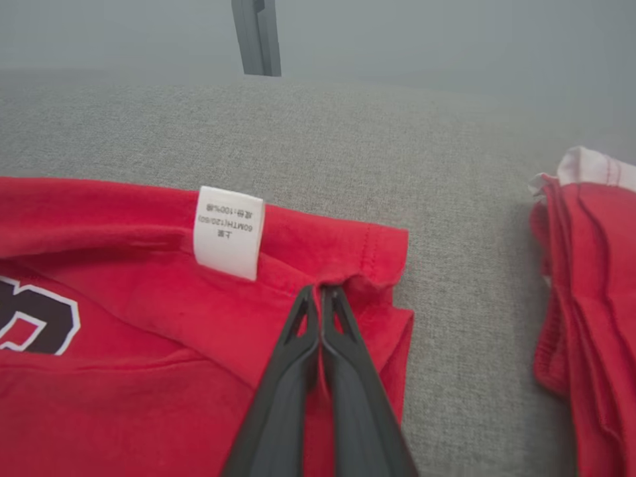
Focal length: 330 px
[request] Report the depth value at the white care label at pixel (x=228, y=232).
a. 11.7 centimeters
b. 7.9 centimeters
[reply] a
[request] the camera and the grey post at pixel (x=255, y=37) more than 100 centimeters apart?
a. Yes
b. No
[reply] b
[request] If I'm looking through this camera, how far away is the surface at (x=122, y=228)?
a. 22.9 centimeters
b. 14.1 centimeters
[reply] b
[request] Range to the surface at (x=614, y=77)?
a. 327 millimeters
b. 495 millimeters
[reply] b
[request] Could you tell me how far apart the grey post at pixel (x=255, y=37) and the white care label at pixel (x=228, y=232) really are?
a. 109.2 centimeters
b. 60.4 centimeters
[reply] b
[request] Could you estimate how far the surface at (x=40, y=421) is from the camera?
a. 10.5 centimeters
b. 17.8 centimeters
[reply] a
